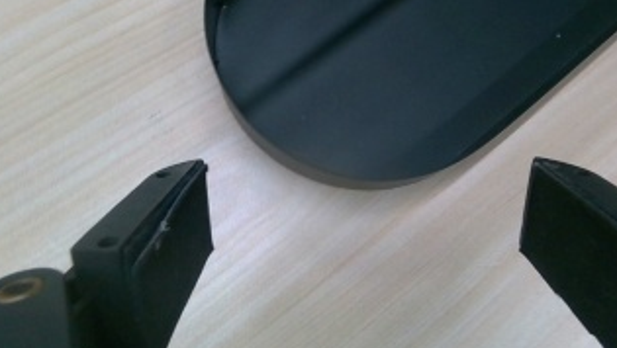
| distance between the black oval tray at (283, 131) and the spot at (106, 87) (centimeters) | 8.7 |
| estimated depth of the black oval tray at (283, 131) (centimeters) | 20.6 |
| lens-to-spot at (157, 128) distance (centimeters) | 20.2 |
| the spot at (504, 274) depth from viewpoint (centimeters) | 19.8 |
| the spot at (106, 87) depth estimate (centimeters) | 20.5 |
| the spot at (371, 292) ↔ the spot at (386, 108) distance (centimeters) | 8.9 |
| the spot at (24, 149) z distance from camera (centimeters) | 19.7 |
